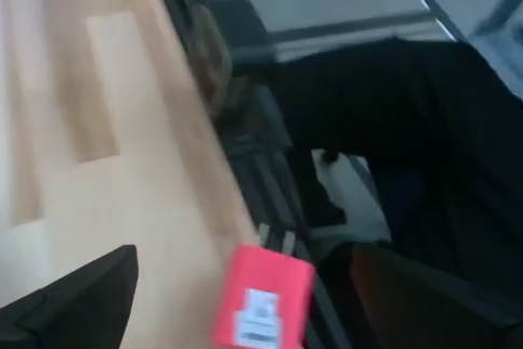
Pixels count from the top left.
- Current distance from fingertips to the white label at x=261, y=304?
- 4.2cm
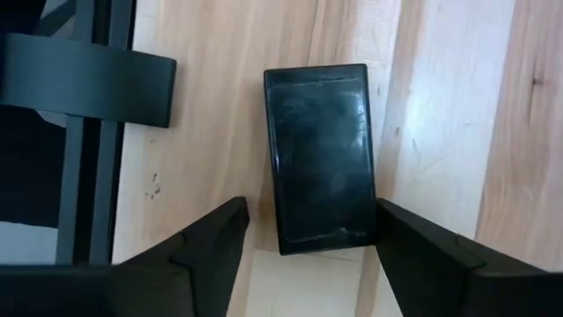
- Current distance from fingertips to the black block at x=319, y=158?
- 2.8cm
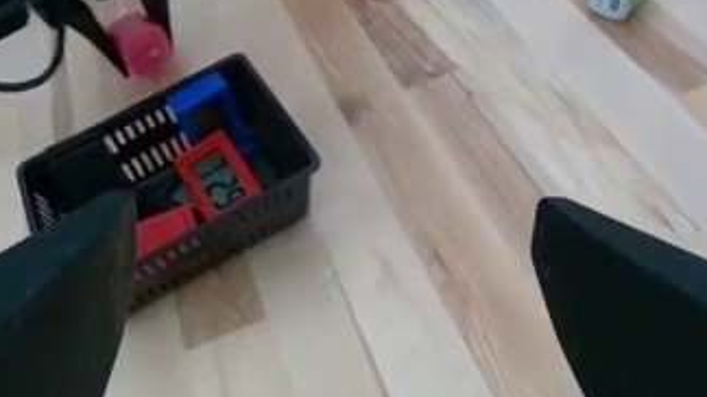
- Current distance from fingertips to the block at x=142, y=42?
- 41.8cm
